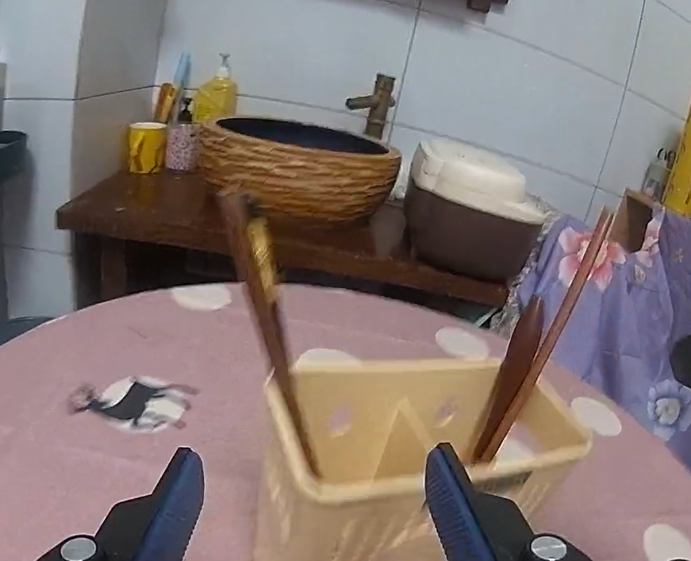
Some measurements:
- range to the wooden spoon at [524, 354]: 0.237 m
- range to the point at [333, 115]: 1.129 m
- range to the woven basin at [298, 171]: 0.751 m
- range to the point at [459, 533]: 0.083 m
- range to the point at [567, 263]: 0.814 m
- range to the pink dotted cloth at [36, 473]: 0.274 m
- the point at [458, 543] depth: 0.083 m
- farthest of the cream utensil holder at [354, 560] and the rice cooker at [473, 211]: the rice cooker
